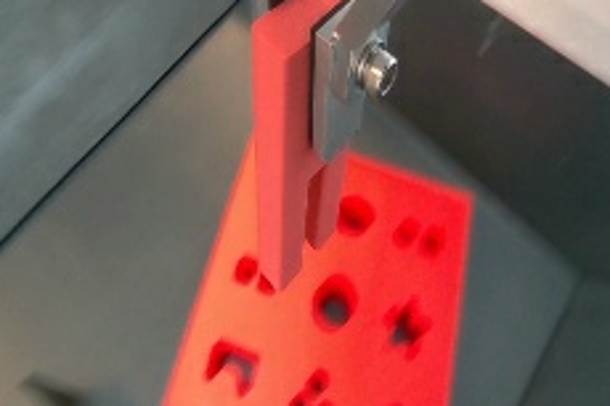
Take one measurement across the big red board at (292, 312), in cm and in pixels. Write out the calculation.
Physical size ≈ 23.1 cm
Edge pixels: (202, 282), (451, 365)
Size in pixels = √((451 − 202)² + (365 − 282)²) = 262 px
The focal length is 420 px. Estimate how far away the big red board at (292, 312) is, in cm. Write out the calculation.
Distance from the camera = focal length × physical size ÷ size in pixels = 420 × 23.1 ÷ 262 = 37.0 cm
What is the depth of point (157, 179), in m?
0.492
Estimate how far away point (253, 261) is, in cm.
40.1
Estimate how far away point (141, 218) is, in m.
0.475
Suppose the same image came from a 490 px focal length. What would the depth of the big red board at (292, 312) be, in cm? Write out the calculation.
Distance from the camera = focal length × physical size ÷ size in pixels = 490 × 23.1 ÷ 262 = 43.2 cm
